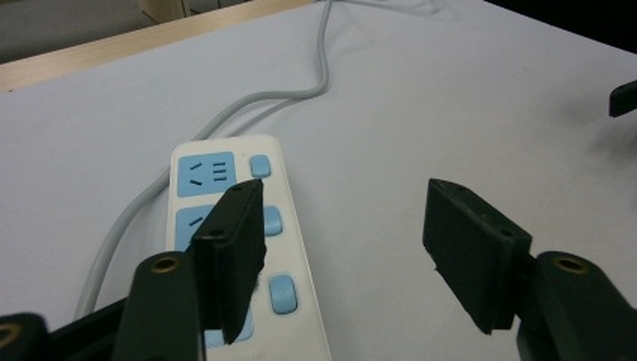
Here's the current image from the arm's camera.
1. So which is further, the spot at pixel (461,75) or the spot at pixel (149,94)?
the spot at pixel (461,75)
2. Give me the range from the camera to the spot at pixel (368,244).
21.2 cm
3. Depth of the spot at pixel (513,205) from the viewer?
24.5 cm
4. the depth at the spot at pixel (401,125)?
29.9 cm
